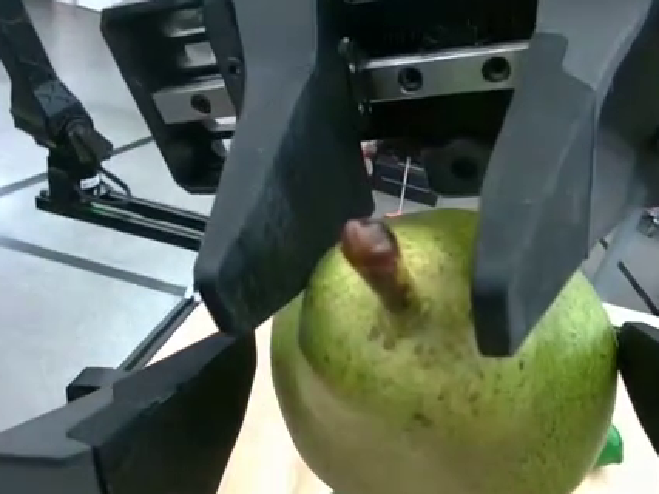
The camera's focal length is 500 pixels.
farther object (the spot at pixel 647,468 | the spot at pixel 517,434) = The spot at pixel 647,468
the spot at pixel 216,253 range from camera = 6.3 cm
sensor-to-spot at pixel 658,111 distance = 8.5 cm
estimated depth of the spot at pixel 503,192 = 5.9 cm
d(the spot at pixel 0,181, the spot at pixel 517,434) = 292.0 cm
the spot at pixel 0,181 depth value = 252.1 cm
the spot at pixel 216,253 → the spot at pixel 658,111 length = 8.2 cm
